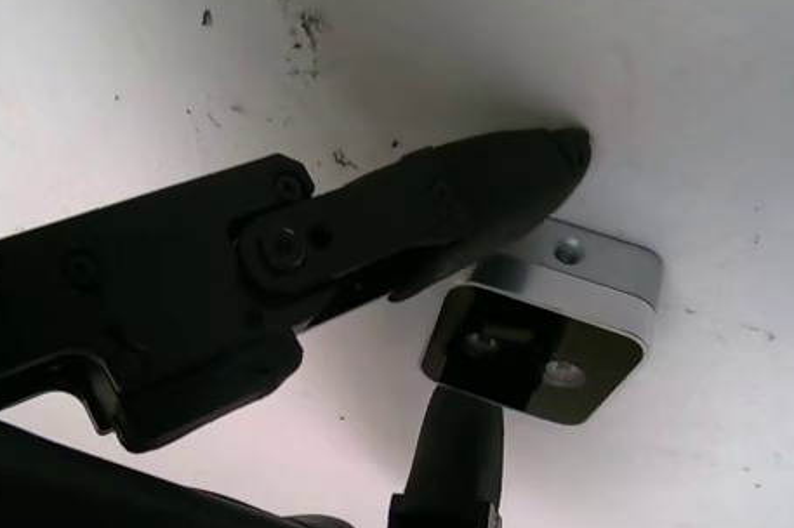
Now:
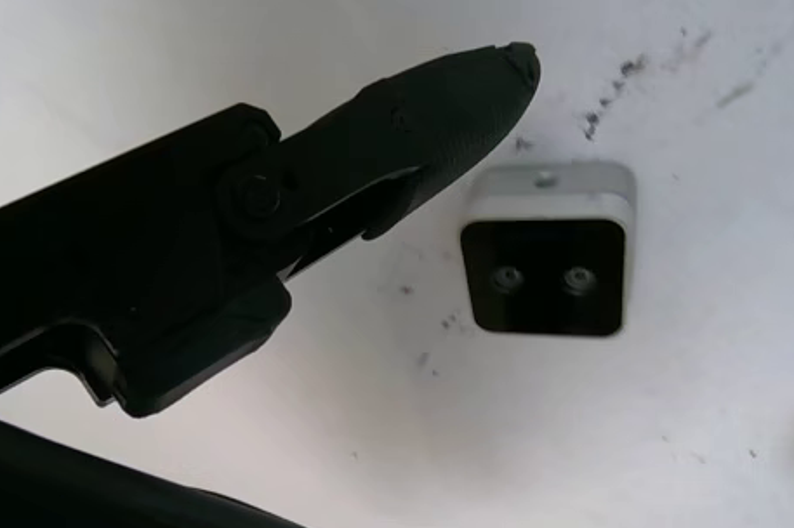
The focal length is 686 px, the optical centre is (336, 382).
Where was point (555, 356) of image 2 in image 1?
hidden
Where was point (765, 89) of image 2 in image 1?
out of view
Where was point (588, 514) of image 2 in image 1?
[649, 451]
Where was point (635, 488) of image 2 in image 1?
[690, 401]
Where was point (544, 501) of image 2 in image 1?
[581, 441]
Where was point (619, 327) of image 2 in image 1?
moved
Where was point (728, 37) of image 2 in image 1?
out of view
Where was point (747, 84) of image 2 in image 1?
out of view
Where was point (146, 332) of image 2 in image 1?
on the gripper
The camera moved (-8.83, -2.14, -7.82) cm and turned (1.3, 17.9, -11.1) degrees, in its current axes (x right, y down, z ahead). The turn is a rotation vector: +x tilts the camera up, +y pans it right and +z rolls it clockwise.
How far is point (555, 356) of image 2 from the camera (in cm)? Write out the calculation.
Match in image 1: hidden, so can't triangulate
Depth ≈ 23.1 cm
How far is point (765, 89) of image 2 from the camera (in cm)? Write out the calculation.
Match in image 1: out of view, so can't triangulate
Depth ≈ 14.6 cm
